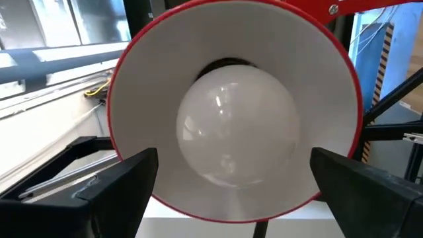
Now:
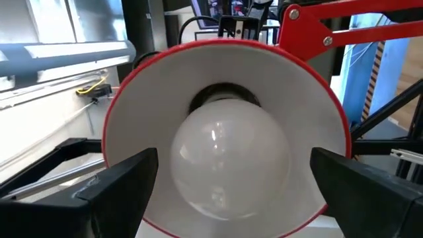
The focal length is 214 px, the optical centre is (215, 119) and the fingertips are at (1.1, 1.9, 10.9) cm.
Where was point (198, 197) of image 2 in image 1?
[208, 166]
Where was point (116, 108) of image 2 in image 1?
[117, 86]
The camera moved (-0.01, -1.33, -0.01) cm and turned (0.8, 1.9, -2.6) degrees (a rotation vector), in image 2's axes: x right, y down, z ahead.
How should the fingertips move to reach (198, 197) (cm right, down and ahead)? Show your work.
Match in image 1: (208, 166)
Lens distortion: small
Without the rotation = (208, 166) rotated by (-0.8, -1.9, 2.6) degrees = (199, 169)
Disparity in y = 169 - 197 = -28 px
Pixels from centre = 169 - 119 = 50 px
Depth = (focal length × move down - pixels from centre × move ahead) / disparity = (214 × (-1.33) - 50 × (-0.01)) / (-28) = (-284.62 - (-0.5)) / (-28) = -284.12 / (-28) = 10.1 cm
Right of the camera = (x - centre x) × depth / focal length = (198 - 215) × 10.1 / 214 = -0.8 cm
Down from the camera = (y - centre y) × depth / focal length = (197 - 119) × 10.1 / 214 = 3.7 cm
From the fingertips = (right, down, depth) - fingertips = (-0.8, 3.7, 10.1) - (1.1, 1.9, 10.9) = (-1.9, 1.8, -0.8) cm
If I closed now, would that point be between the fingertips? maybe
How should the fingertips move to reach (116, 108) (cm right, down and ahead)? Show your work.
Match in image 1: (117, 86)
Lens distortion: small
Without the rotation = (117, 86) rotated by (-0.8, -1.9, 2.6) degrees = (110, 84)
Disparity in y = 84 - 108 = -24 px
Pixels from centre = 84 - 119 = -35 px
Depth = (focal length × move down - pixels from centre × move ahead) / disparity = (214 × (-1.33) - (-35) × (-0.01)) / (-24) = (-284.62 - 0.35) / (-24) = -284.97 / (-24) = 11.9 cm
Right of the camera = (x - centre x) × depth / focal length = (116 - 215) × 11.9 / 214 = -5.5 cm
Down from the camera = (y - centre y) × depth / focal length = (108 - 119) × 11.9 / 214 = -0.6 cm
From the fingertips = (right, down, depth) - fingertips = (-5.5, -0.6, 11.9) - (1.1, 1.9, 10.9) = (-6.6, -2.5, 1.0) cm
If I closed now, would that point be between the fingertips? no
